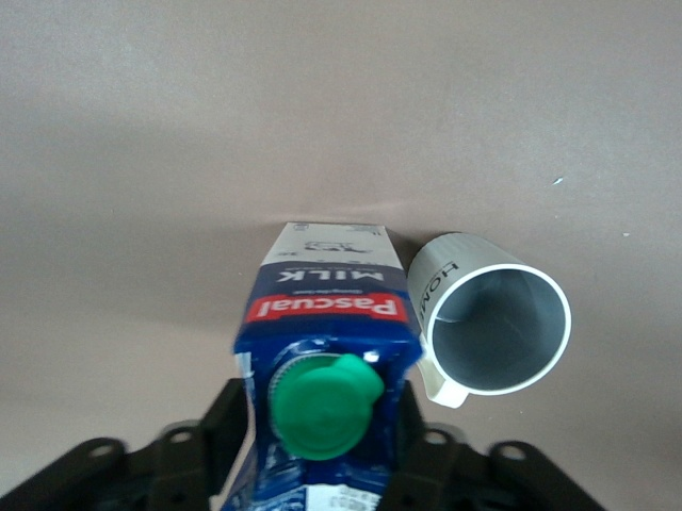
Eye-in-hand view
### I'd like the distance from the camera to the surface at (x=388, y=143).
29.7cm

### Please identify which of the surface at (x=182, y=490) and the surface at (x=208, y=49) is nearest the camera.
The surface at (x=182, y=490)

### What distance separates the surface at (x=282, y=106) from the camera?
29.0cm

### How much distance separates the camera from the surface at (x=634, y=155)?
30.1cm

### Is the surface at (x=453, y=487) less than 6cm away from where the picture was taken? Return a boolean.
False

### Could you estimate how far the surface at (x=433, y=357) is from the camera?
22.4cm

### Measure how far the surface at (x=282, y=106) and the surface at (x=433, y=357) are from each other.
19.6cm

